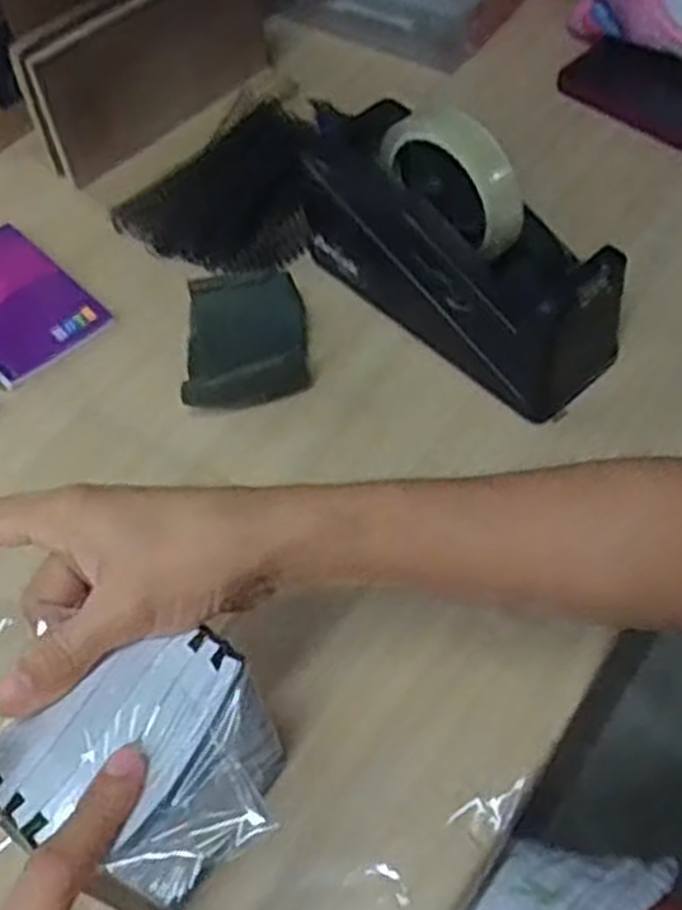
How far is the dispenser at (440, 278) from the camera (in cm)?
52.9
